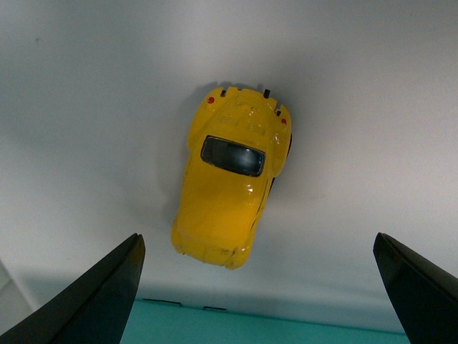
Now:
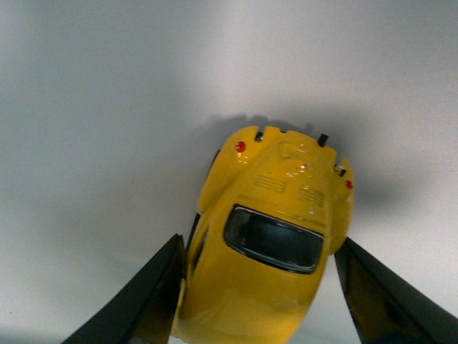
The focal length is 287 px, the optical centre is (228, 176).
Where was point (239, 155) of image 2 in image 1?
[210, 105]
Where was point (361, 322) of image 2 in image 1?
on the gripper
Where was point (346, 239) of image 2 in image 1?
on the gripper
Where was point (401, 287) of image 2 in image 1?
on the gripper
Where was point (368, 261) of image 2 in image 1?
on the gripper
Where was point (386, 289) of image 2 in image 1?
on the gripper
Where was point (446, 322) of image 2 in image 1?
on the gripper
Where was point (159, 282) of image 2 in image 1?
on the gripper
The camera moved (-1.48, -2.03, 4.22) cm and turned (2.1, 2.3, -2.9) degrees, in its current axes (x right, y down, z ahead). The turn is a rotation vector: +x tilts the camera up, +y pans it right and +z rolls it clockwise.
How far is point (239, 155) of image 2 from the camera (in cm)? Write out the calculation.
Same point in image 1: (210, 105)
Lens distortion: small
Without the rotation = (210, 105) rotated by (-2.1, -2.3, 2.9) degrees = (202, 115)
Disparity in y = 115 - 155 = -40 px
Pixels from centre = 115 - 176 = -61 px
Depth = (focal length * move down - pixels from centre * move ahead) / disparity = (287 * (-2.03) - (-61) * 4.22) / (-40) = (-582.61 - (-257.42)) / (-40) = -325.19 / (-40) = 8.1 cm
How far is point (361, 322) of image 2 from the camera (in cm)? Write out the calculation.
Same point in image 1: it moves with the camera, so can't triangulate
Depth: about 8.2 cm
